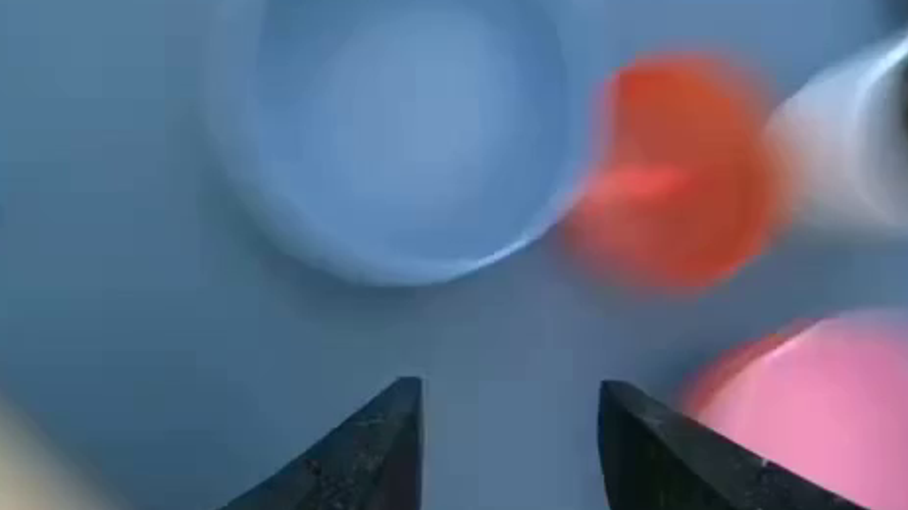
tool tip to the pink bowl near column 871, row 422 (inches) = 11.1
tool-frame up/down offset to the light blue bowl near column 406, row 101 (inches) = 1.4 up
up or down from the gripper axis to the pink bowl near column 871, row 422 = down
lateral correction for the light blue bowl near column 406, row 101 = left
